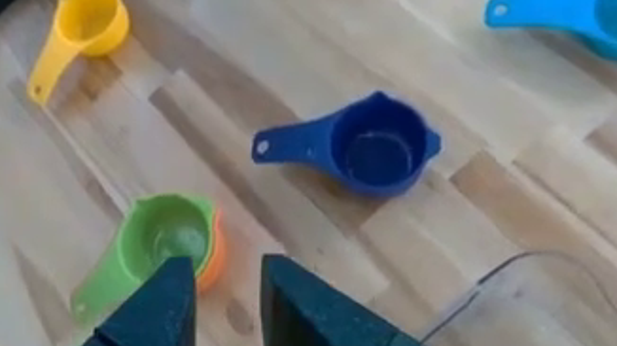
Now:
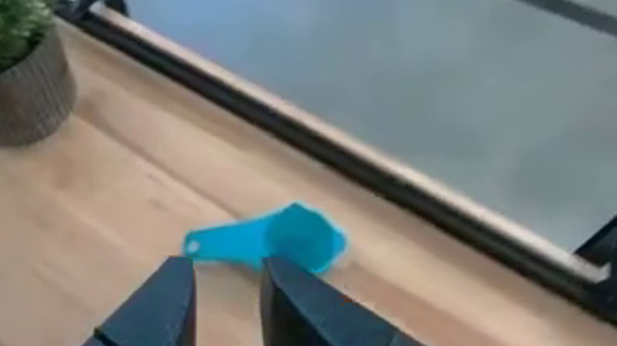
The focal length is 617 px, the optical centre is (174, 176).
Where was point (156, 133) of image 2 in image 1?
out of view
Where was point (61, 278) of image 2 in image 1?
[341, 38]
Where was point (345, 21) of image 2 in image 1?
out of view
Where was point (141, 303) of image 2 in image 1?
on the gripper
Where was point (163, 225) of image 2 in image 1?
out of view
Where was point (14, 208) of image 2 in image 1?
out of view
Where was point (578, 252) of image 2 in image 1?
out of view
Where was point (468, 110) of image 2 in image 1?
out of view
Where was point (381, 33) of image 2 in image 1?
out of view
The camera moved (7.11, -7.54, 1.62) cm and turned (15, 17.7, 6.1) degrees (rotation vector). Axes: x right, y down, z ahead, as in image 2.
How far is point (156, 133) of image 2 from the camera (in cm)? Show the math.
Match in image 1: out of view, so can't triangulate
Estimated depth ≈ 64.7 cm
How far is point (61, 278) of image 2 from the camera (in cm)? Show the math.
Match in image 1: (341, 38)
Lens distortion: small
Corrected for the turn = (341, 38) rotated by (-15, -17.7, -6.1) degrees = (138, 198)
Shift in y = 198 - 278 = -80 px
Pixels from centre = 198 - 176 = 22 px
Depth = (focal length × move down - pixels from centre × move ahead) / shift = (617 × (-7.54) - 22 × 1.62) / (-80) = (-4652.18 - 35.64) / (-80) = -4687.82 / (-80) = 58.6 cm
